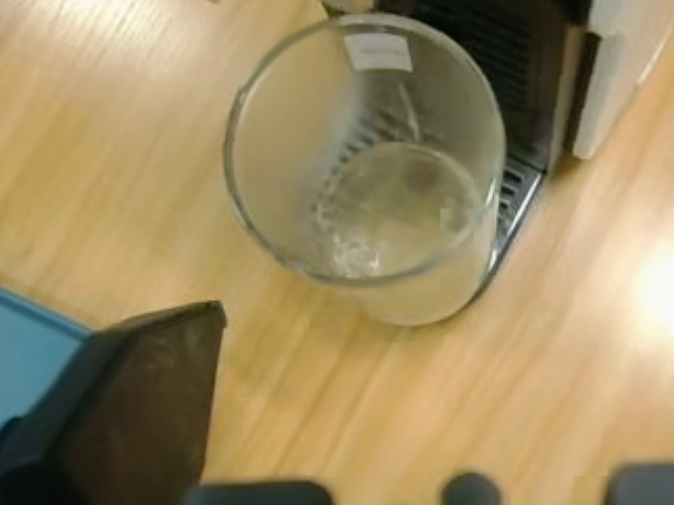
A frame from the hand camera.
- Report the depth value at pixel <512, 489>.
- 229 mm
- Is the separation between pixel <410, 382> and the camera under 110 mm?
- nope
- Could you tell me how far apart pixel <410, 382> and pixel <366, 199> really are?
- 76 mm
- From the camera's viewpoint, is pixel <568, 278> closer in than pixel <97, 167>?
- yep
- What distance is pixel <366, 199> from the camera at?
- 239 mm
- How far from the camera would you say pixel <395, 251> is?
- 235 mm
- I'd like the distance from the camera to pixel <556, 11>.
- 150 mm
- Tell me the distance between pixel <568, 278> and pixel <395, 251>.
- 75 mm
